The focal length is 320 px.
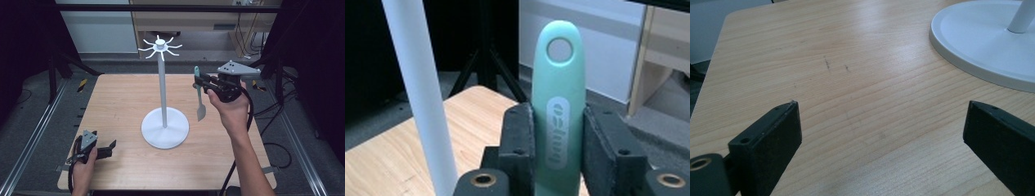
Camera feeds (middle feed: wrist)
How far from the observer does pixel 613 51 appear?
1.522m

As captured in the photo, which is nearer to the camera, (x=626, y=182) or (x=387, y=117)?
(x=626, y=182)

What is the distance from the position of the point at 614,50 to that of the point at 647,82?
0.939ft

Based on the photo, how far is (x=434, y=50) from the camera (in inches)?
70.36

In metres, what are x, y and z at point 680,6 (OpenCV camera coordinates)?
(0.496, -0.277, 0.951)

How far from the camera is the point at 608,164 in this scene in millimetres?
76

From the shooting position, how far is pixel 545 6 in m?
1.670

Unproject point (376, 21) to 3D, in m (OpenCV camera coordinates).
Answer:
(-0.645, -0.351, 1.494)

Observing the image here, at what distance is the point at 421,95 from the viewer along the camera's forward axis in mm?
185

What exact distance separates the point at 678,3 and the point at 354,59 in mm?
1345

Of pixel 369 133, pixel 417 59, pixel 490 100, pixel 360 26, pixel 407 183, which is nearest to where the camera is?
pixel 417 59

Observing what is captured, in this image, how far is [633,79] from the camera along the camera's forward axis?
1532mm

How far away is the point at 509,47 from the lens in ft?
5.857

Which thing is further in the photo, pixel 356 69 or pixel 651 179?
pixel 356 69

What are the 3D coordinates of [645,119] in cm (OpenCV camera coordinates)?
(67.1, 11.1, 163.2)

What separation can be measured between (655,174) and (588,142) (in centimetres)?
2.8

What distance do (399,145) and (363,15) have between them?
1.063m

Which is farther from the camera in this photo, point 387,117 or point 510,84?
point 387,117

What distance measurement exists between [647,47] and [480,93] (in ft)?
3.274

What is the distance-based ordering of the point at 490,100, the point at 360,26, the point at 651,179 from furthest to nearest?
1. the point at 360,26
2. the point at 490,100
3. the point at 651,179

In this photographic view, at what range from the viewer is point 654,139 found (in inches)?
58.82

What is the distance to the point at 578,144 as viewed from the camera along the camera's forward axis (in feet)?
0.349

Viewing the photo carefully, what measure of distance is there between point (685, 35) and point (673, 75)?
2.456 ft
